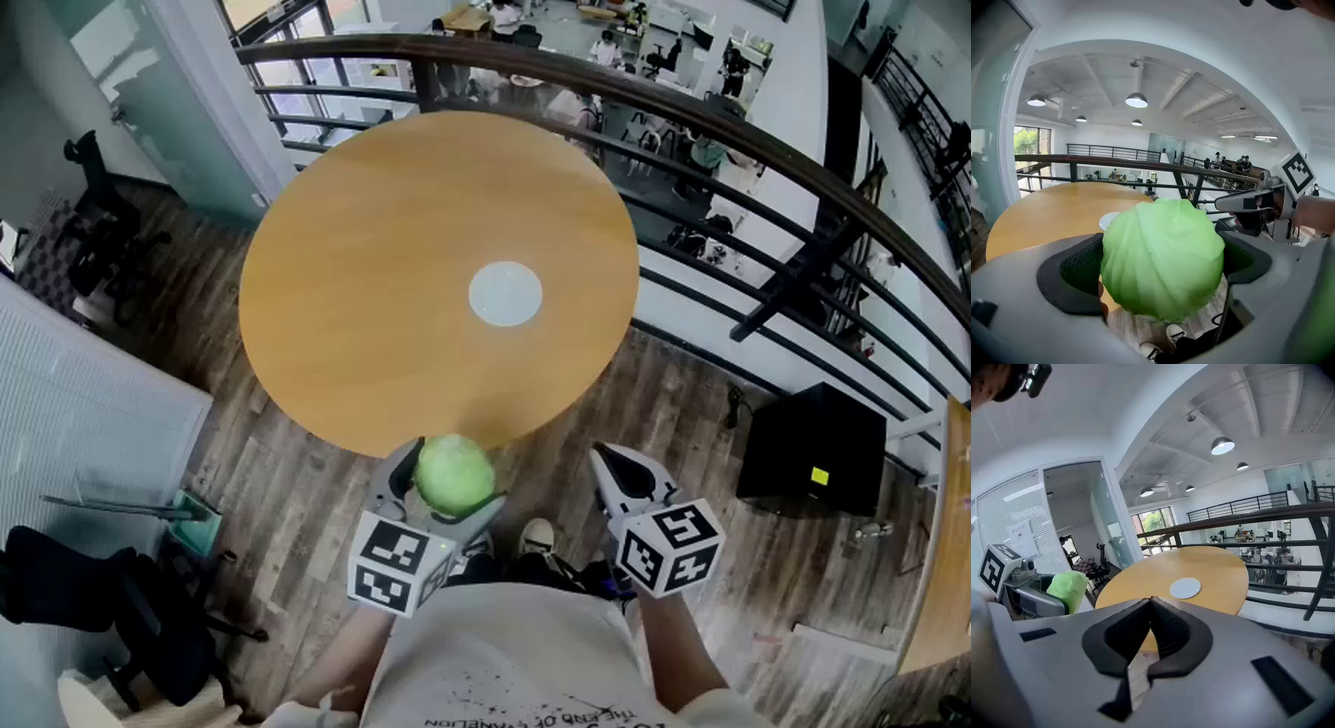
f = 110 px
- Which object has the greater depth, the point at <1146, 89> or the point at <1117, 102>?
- The point at <1117, 102>
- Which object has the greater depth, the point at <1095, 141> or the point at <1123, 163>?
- The point at <1095, 141>
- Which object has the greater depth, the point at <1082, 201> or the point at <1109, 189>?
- The point at <1109, 189>
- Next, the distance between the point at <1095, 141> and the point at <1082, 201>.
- 6.76 m
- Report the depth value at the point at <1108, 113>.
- 5.49 m
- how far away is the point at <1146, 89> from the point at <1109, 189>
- 5.55 m
